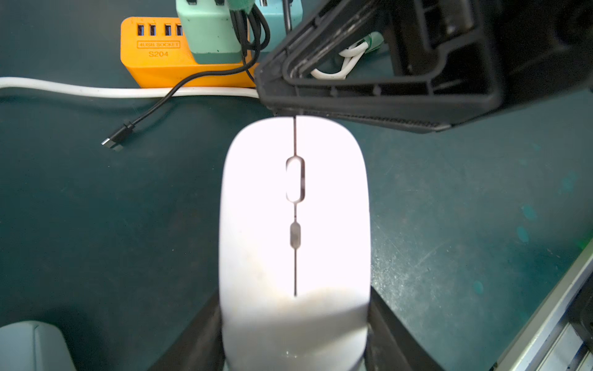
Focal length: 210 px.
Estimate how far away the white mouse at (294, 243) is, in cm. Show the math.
Actual size: about 5.6 cm
Endpoints: (219, 243), (370, 243)
Size in the image = 370 - 219 = 151 px
Depth = focal length * actual size / size in the image = 210 * 5.6 / 151 = 7.8 cm
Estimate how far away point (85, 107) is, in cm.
18.4
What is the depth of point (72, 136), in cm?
17.7
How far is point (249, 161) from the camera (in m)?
0.078
